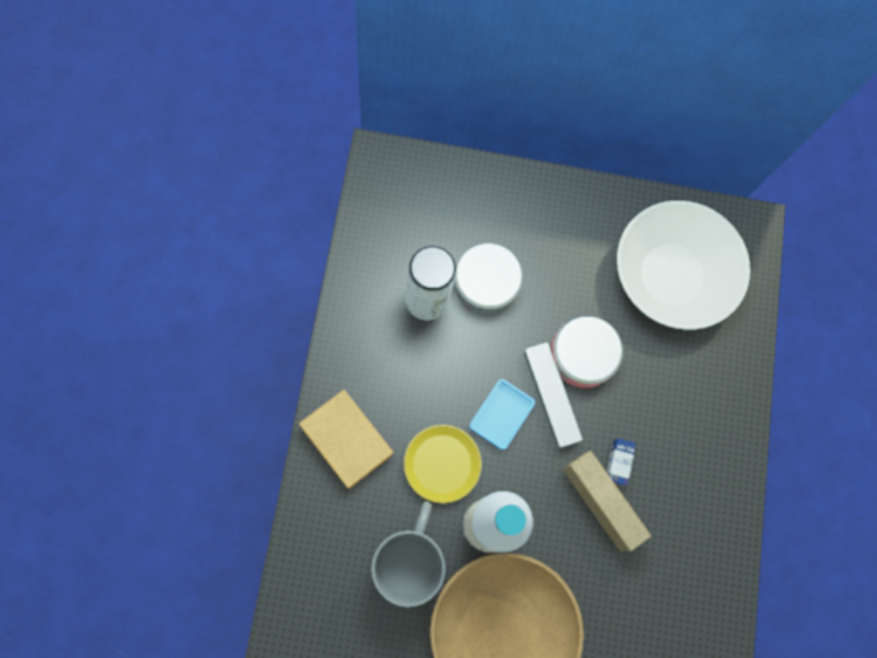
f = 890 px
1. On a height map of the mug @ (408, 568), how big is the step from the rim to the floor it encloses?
approx. 3.1in
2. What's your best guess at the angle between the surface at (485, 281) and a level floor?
approx. 0 deg
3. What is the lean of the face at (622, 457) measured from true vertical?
approx. 89 deg
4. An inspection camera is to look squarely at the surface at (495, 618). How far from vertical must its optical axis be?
approx. 0 deg
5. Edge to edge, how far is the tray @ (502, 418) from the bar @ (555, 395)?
approx. 0.4in
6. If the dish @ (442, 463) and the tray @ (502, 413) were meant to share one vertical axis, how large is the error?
approx. 3.7in
